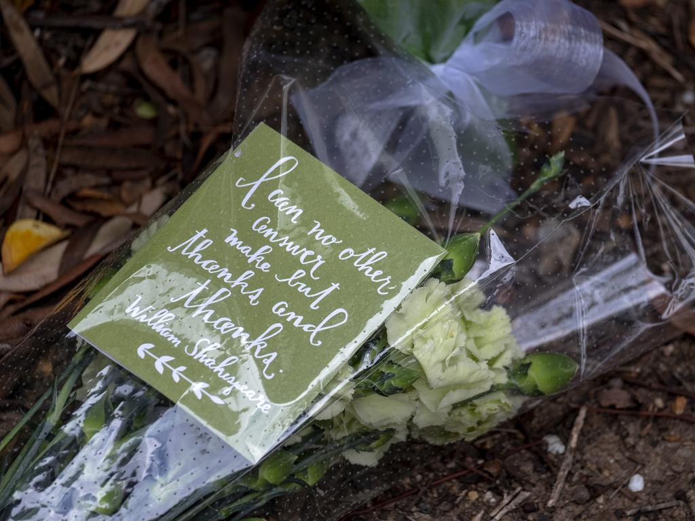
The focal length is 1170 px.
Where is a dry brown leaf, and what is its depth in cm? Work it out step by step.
Position in the image: (229, 64)
Endpoints: (220, 121), (237, 9)
Size in the image = √((237 - 220)² + (121 - 9)²) = 113 px
Real size ≈ 7.0 cm
Depth = focal length · real size / size in the image = 1170 · 7.0 / 113 = 72.5 cm
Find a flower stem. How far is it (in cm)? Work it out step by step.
Position in the image: (534, 186)
Endpoints: (480, 234), (563, 157)
Size in the image = √((563 - 480)² + (234 - 157)²) = 113 px
Real size ≈ 5.4 cm
Depth = focal length · real size / size in the image = 1170 · 5.4 / 113 = 55.9 cm
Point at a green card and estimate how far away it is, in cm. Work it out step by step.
Position in the image: (258, 291)
Endpoints: (136, 374), (381, 205)
Size in the image = √((381 - 136)² + (374 - 205)²) = 298 px
Real size ≈ 13.0 cm
Depth = focal length · real size / size in the image = 1170 · 13.0 / 298 = 51.0 cm
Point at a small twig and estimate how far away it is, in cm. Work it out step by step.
Position in the image: (86, 21)
Endpoints: (26, 20), (150, 24)
Size in the image = √((150 - 26)² + (24 - 20)²) = 124 px
Real size ≈ 7.6 cm
Depth = focal length · real size / size in the image = 1170 · 7.6 / 124 = 71.7 cm
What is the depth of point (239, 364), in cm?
49.5
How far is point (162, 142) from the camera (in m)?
0.694
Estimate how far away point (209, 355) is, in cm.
49.7
